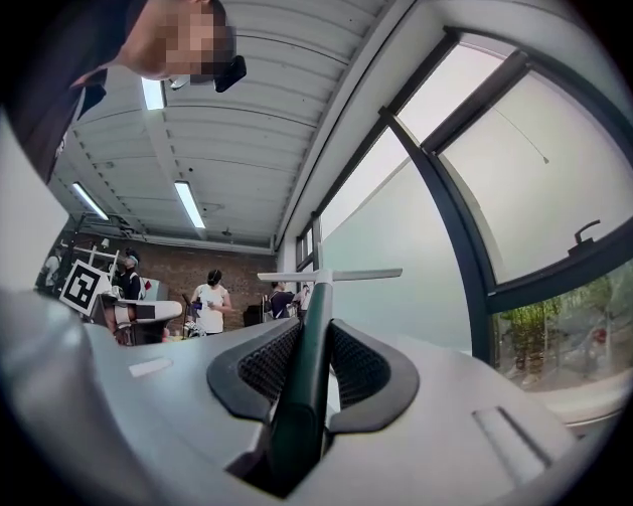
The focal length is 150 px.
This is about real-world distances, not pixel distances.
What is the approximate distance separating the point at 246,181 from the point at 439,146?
2284 millimetres

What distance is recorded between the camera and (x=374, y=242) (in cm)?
110.2

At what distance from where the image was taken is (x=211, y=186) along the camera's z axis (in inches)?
78.86

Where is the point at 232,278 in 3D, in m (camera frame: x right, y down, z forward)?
(-1.904, 0.581, 3.239)

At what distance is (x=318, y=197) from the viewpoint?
202.9cm

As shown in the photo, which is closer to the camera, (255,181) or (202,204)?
(255,181)

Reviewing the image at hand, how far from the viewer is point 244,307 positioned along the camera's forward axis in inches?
121.57

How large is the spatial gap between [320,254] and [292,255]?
1.035 meters

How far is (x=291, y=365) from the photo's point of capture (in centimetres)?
8.1

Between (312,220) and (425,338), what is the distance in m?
2.033

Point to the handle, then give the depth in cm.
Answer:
[310,339], 9.4 cm

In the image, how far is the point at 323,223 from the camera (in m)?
2.155

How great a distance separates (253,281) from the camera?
11.123 feet

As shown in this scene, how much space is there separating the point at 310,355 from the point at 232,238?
4016 millimetres

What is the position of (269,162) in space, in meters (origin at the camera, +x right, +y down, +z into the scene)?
(-0.618, -1.167, 1.758)

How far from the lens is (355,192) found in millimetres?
1436

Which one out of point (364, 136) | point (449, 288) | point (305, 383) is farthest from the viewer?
point (364, 136)
